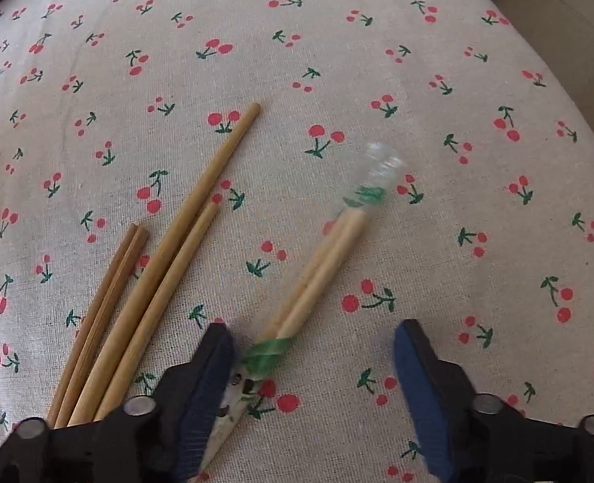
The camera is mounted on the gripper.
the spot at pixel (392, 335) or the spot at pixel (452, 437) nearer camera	spot at pixel (452, 437)
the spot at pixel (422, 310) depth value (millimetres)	126
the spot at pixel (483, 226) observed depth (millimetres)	133
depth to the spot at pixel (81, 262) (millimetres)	138
